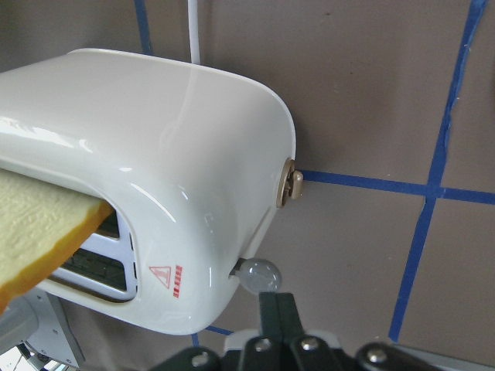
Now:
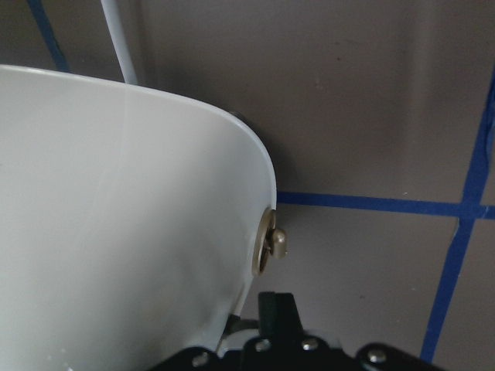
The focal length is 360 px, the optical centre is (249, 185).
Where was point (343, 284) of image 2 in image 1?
[335, 253]
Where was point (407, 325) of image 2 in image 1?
[383, 292]
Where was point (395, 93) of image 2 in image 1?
[387, 99]
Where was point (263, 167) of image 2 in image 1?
[293, 138]
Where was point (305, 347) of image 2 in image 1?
on the gripper
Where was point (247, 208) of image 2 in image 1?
[283, 158]
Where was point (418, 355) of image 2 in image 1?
[389, 323]
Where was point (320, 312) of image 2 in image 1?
[314, 279]
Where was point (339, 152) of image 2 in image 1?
[345, 140]
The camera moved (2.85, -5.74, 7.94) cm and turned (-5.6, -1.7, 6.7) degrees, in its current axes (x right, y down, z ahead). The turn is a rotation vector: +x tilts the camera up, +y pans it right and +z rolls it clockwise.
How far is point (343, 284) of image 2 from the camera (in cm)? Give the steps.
Same point in image 1: (335, 253)
Lens distortion: small
With the camera's turn undone = (335, 253) rotated by (5.6, 1.7, -6.7) degrees = (351, 207)
Disparity in y = 207 - 284 = -77 px
Pixels from centre = 207 - 185 = 22 px
Depth = (focal length * move down - pixels from centre * move ahead) / disparity = (360 * (-5.74) - 22 * 7.94) / (-77) = (-2066.4 - 174.68) / (-77) = -2241.08 / (-77) = 29.1 cm
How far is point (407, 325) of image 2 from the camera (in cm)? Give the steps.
Same point in image 1: (383, 292)
Lens distortion: small
With the camera's turn undone = (383, 292) rotated by (5.6, 1.7, -6.7) degrees = (402, 239)
Disparity in y = 239 - 325 = -86 px
Pixels from centre = 239 - 185 = 54 px
Depth = (focal length * move down - pixels from centre * move ahead) / disparity = (360 * (-5.74) - 54 * 7.94) / (-86) = (-2066.4 - 428.76) / (-86) = -2495.16 / (-86) = 29.0 cm
